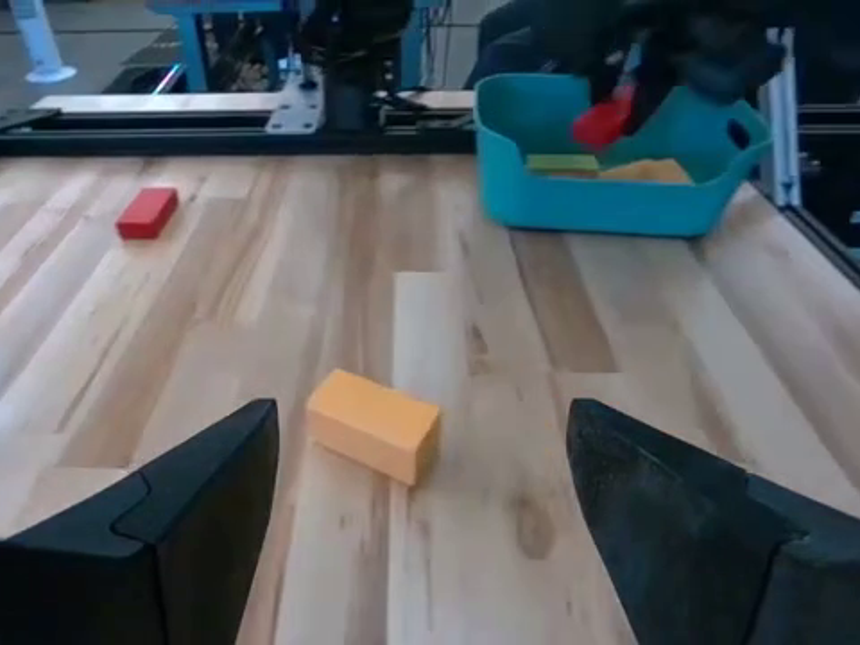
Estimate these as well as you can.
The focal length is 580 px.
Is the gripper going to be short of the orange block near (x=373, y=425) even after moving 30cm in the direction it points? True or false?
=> False.
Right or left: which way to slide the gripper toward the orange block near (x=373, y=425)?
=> Going by the photo, left.
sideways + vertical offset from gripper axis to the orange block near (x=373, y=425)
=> Go 1.2cm left and 7.9cm down.
